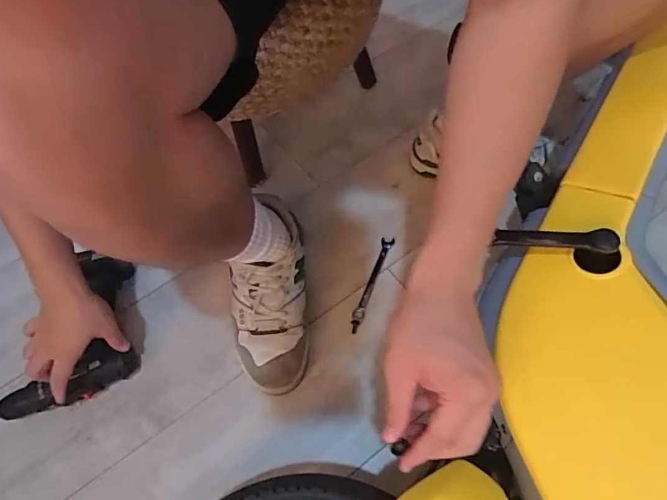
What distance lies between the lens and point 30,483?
2.141ft

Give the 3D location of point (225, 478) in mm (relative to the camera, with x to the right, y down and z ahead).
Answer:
(-140, 296, 624)

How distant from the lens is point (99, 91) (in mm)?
253

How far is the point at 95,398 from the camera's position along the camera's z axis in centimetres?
69.5

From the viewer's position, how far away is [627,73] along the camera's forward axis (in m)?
0.566

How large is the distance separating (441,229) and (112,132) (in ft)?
0.776

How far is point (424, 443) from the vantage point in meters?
0.345

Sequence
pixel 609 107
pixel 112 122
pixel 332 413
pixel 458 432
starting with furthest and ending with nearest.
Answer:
1. pixel 332 413
2. pixel 609 107
3. pixel 458 432
4. pixel 112 122

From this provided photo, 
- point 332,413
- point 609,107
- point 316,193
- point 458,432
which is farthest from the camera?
point 316,193

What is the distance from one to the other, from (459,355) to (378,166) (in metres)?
0.560

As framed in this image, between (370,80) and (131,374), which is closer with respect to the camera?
(131,374)

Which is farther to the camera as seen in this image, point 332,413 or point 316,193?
point 316,193

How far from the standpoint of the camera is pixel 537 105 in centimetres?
35.9

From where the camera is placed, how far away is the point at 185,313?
741mm

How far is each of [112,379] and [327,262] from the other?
1.171 feet

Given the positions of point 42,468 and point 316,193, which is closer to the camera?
point 42,468

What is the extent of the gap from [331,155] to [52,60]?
66.0 centimetres

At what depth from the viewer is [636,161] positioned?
478 mm

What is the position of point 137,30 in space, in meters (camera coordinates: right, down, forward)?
(-0.111, -0.125, 0.271)

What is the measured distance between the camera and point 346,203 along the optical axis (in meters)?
0.818

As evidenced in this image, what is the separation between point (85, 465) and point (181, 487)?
0.475ft

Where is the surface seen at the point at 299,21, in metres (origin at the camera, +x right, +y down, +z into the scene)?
(-0.043, -0.287, 0.592)

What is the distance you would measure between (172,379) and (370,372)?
0.943ft
